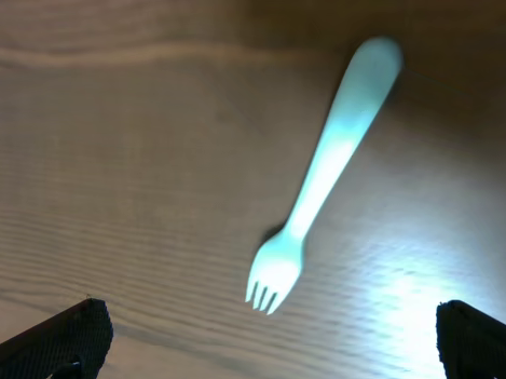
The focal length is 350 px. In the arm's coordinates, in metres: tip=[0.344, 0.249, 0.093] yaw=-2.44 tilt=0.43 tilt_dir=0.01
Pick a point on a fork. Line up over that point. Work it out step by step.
Fork: pixel (374, 66)
Where the gripper would land: (330, 223)
Offset right in the picture ≈ 0.018 m
Offset up in the picture ≈ 0.080 m
Picture right, in the arm's axes = (cos(yaw), sin(yaw)) = (cos(-2.44), sin(-2.44)) = (-0.764, -0.645)
Picture up, in the arm's axes = (-sin(yaw), cos(yaw)) = (0.645, -0.764)
Move = offset right · picture right + offset up · picture up = 0.018 · (-0.764, -0.645) + 0.080 · (0.645, -0.764) = (0.038, -0.073) m
Goal = tip + move = (0.344, 0.249) + (0.038, -0.073) = (0.382, 0.176) m
Length of the move = √(0.038² + (-0.073)²) = 0.082 m
Lined up already (within 0.02 m)? 0.082 ≥ 0.02, so no
